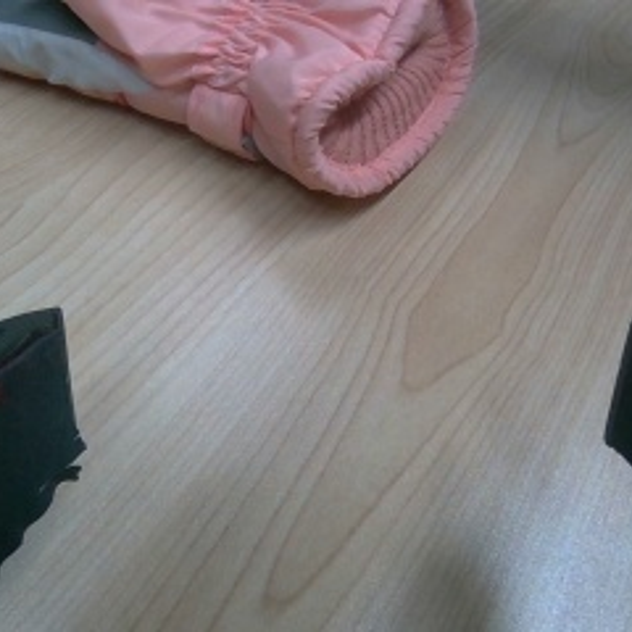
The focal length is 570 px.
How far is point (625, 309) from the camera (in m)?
0.16
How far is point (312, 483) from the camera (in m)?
0.12
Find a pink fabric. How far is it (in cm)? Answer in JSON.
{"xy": [327, 80], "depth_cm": 15.0}
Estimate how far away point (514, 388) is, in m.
0.14
